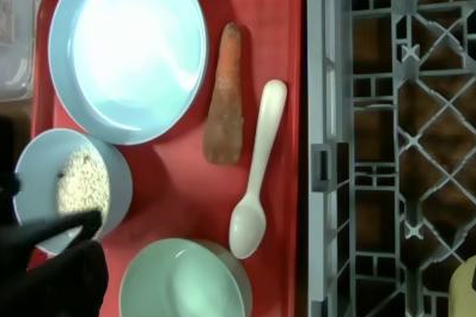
1. How much approach distance remains between the fingertips and the spoon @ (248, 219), in millimetres? Answer in JSON.
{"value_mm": 203}
2. The carrot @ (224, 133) closer than 600mm to the fingertips? Answer in JSON.
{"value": true}
